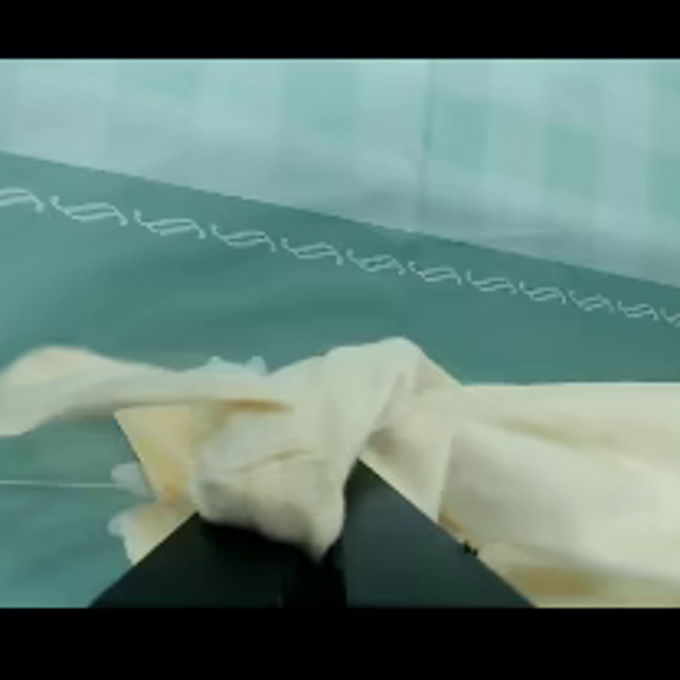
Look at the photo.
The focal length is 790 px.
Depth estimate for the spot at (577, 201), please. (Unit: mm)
451

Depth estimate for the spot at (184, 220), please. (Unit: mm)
352

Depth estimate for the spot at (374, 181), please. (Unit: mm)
396

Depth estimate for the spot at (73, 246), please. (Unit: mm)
329

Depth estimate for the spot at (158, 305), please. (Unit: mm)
342

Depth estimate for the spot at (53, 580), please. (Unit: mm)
310

